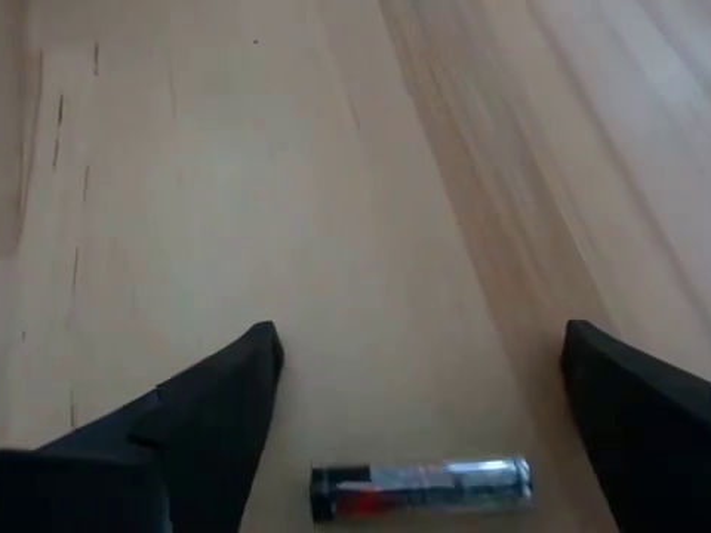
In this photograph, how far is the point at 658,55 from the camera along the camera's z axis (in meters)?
0.114

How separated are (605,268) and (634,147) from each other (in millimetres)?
30

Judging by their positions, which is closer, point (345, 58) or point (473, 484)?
point (473, 484)

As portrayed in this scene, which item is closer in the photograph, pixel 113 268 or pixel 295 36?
pixel 113 268

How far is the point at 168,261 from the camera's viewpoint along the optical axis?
3.78 inches

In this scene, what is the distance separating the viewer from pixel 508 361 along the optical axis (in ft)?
0.276

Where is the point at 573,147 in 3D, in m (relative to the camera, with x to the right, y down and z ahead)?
(0.046, -0.025, 0.101)

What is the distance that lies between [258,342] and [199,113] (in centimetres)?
5.9

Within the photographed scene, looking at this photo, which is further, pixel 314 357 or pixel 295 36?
pixel 295 36

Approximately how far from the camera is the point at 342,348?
85mm

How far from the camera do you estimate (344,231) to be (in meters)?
0.094

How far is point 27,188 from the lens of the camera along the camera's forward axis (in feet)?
0.334

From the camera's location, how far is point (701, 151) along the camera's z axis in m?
0.100

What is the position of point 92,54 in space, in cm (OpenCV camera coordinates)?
(-6.2, -5.0, 11.5)

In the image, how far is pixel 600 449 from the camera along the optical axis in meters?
0.075

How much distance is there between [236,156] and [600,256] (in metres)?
0.077

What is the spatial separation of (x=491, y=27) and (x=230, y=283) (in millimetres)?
88
